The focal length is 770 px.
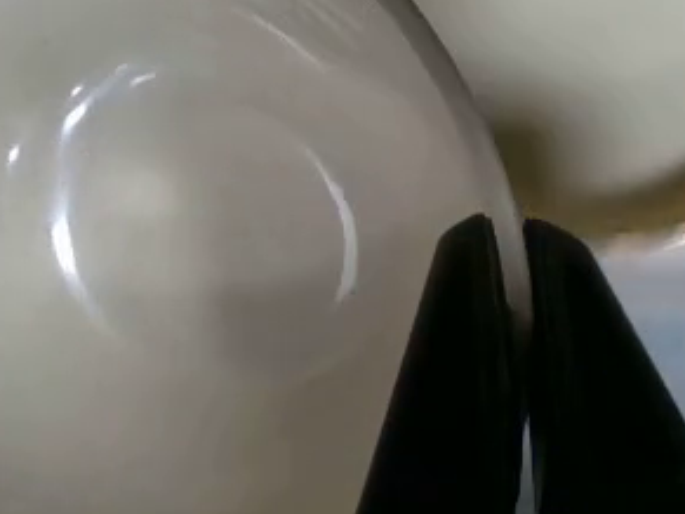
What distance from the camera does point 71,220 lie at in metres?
0.201

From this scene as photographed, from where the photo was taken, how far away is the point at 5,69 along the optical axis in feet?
0.602

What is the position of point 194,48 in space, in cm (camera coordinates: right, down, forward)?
(-3.2, -4.7, 17.9)

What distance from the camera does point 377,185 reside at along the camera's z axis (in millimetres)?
170

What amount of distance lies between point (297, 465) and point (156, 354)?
4.7cm

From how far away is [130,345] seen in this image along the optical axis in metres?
0.204

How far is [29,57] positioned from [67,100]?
0.012 meters

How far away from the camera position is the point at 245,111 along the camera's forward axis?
0.603ft

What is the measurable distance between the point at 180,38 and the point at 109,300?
6.8cm

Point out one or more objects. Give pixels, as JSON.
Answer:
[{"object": "small bowl", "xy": [648, 8]}]

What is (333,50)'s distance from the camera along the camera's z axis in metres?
0.160

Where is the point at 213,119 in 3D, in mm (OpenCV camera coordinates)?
(-30, -32, 187)

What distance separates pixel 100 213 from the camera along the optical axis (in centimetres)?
20.0

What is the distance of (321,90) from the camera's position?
16.9cm

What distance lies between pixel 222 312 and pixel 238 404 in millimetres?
23
